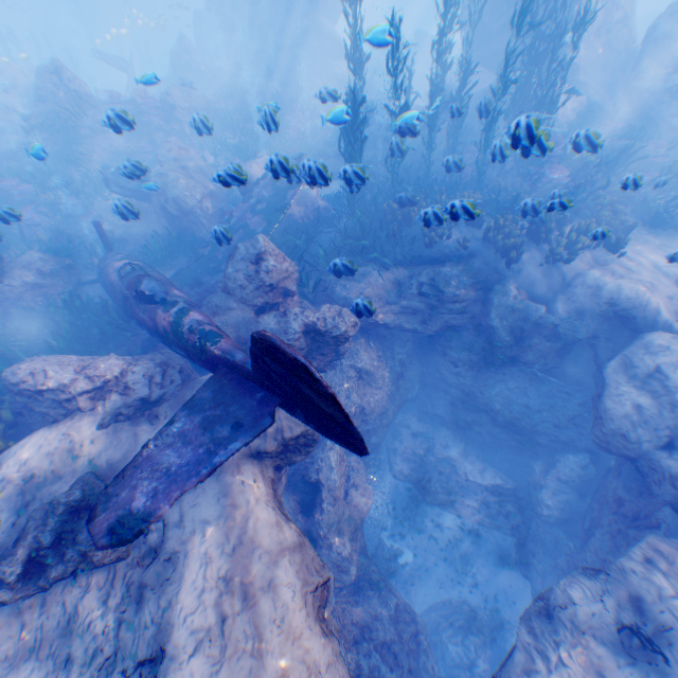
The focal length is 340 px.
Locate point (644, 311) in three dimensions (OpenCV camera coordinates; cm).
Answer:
(764, -67, 847)

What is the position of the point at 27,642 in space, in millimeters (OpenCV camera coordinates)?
(-4037, 3927, 4387)

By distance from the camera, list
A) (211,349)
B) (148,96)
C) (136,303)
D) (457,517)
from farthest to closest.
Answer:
(148,96) > (457,517) > (136,303) > (211,349)

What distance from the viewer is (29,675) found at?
4.17 m

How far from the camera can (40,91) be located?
17.2m

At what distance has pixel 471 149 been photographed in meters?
15.4

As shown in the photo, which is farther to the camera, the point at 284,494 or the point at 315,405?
the point at 284,494

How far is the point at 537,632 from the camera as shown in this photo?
536 centimetres

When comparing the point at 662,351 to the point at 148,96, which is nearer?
the point at 662,351

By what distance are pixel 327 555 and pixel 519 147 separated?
362 inches

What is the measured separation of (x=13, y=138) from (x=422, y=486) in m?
29.5

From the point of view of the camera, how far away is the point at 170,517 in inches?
201

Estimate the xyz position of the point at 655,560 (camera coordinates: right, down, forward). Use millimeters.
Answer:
(5058, 3550, 5422)

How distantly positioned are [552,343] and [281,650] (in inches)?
375

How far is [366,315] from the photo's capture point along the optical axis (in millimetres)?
6867

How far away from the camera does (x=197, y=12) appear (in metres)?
31.7

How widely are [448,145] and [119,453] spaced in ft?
55.6

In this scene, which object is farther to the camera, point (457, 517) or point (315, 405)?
point (457, 517)

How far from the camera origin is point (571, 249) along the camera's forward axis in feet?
31.9

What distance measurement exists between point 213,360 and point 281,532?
9.50 ft

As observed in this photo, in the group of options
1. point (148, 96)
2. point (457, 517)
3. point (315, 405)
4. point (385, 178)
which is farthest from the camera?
point (148, 96)

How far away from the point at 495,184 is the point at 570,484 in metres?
10.6

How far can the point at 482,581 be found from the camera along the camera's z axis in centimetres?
1513
